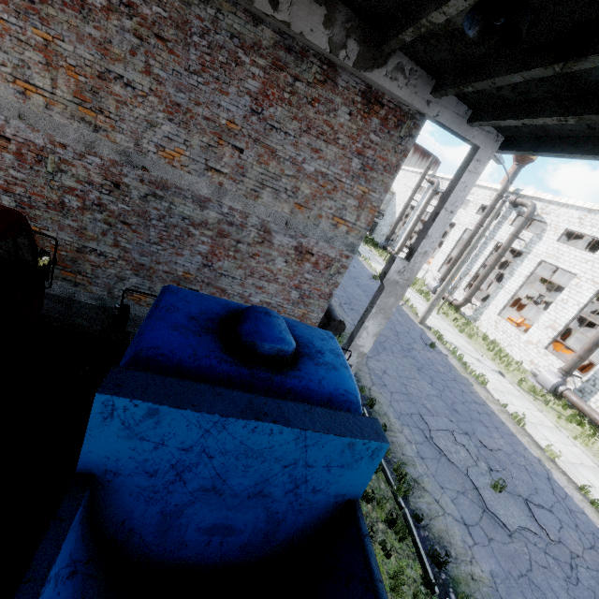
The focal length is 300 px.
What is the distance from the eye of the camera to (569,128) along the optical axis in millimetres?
4824

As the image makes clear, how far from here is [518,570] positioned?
6.95 m

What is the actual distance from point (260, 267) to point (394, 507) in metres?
6.56

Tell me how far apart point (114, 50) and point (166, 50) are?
0.87 m

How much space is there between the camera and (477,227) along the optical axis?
27531 mm

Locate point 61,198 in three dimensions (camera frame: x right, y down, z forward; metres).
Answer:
(-4.94, -2.09, 6.21)

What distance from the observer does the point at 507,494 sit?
356 inches

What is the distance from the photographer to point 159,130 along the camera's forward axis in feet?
19.4

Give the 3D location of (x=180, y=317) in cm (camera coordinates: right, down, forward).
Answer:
(-143, 22, 358)

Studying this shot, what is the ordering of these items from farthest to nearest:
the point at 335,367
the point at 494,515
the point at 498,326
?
the point at 498,326 → the point at 494,515 → the point at 335,367

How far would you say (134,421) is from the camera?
2465 mm

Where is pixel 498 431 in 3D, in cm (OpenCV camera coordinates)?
(797, 531, 1201)

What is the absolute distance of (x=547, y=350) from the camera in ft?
67.4

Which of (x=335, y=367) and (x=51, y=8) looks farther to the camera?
(x=51, y=8)

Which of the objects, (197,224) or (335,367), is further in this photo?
(197,224)

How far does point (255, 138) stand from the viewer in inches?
244

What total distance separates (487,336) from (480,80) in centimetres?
2342

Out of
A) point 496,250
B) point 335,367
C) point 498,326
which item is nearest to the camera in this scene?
point 335,367

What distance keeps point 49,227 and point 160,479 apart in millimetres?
6397

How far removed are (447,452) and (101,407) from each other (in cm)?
1028

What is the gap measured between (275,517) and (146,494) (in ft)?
4.38

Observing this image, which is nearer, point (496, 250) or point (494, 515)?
point (494, 515)

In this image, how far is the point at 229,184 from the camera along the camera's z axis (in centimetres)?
655
